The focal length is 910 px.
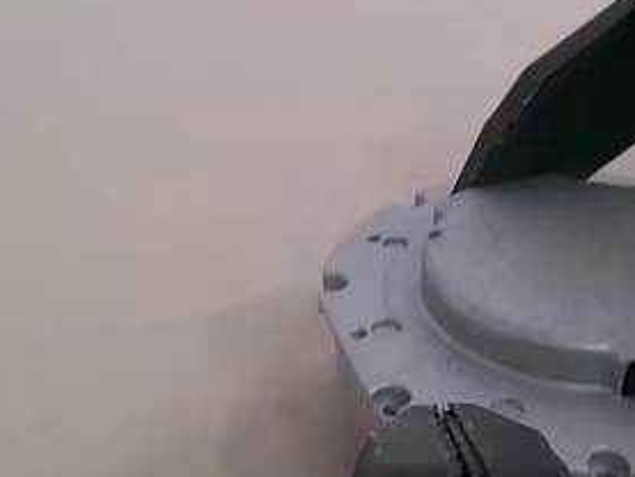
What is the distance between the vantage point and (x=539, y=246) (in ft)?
0.53

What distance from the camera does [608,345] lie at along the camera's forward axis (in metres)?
0.13

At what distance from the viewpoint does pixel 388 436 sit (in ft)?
0.28

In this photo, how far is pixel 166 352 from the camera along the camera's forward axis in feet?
0.66

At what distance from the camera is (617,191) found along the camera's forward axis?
0.18 meters

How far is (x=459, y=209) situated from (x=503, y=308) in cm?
3.5

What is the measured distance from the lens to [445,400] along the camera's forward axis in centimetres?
13.8

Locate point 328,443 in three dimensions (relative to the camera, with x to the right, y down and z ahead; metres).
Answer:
(0.002, 0.039, 0.169)

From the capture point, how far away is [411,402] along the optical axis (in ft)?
0.46

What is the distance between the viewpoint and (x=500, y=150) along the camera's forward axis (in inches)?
7.18

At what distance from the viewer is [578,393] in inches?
5.32

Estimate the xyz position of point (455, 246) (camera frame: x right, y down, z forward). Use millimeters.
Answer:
(25, 2, 165)

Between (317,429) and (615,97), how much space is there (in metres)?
0.09

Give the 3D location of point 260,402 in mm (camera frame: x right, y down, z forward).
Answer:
(-12, 34, 181)
